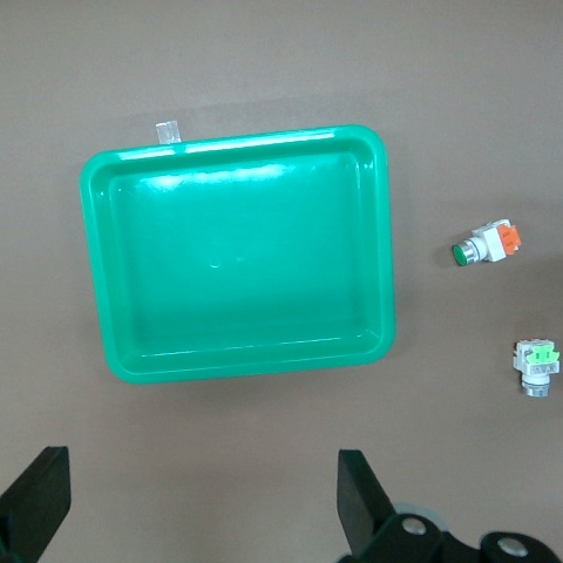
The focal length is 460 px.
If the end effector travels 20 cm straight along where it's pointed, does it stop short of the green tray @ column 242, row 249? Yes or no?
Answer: Yes
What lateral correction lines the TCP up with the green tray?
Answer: Right: 2.0 cm
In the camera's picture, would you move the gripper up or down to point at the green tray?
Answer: Up
